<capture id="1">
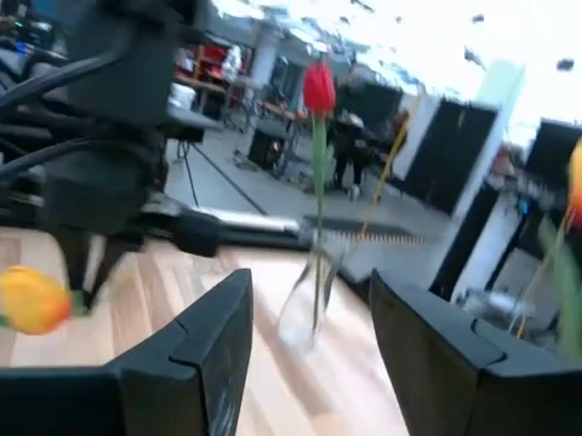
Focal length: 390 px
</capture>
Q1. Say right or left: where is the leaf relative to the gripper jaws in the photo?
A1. Right.

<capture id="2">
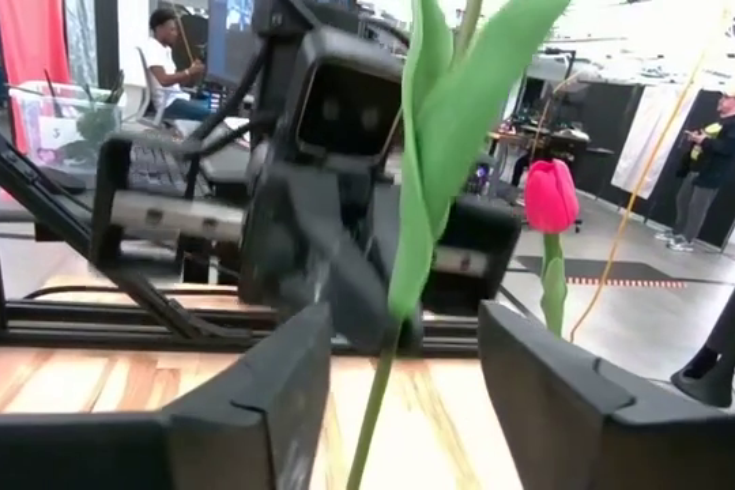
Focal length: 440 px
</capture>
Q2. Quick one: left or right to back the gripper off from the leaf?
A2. Left.

